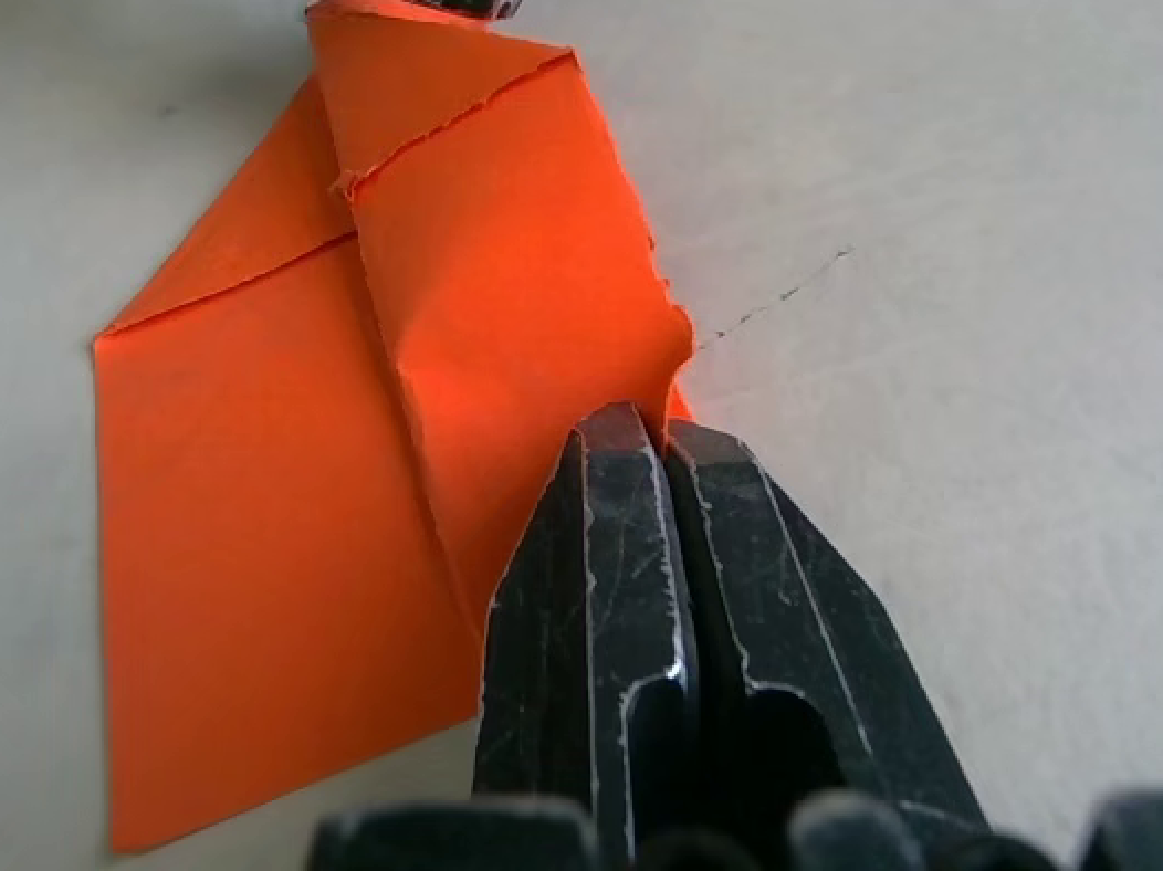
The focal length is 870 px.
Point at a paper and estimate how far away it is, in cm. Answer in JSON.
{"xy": [348, 383], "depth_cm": 12.8}
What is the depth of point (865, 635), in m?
0.063
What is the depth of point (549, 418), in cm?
10.4
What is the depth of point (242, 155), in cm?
15.8
